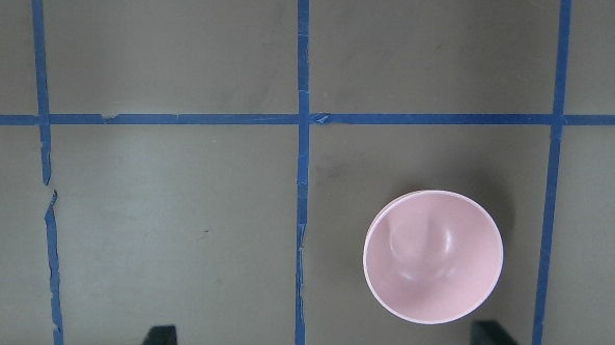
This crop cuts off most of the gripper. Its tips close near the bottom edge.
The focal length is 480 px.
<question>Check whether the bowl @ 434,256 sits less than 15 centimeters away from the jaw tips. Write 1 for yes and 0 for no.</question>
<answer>0</answer>
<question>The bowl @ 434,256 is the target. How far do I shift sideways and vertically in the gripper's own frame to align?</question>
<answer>right 12.9 centimeters; down 6.6 centimeters</answer>
